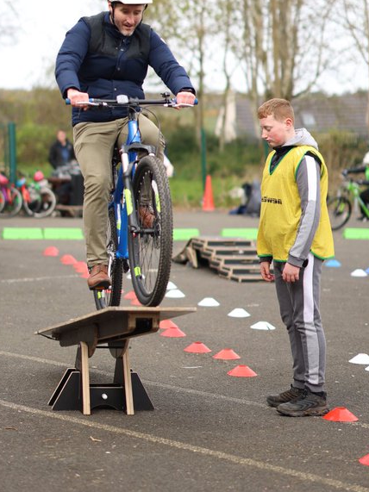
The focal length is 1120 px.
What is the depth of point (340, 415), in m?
6.207
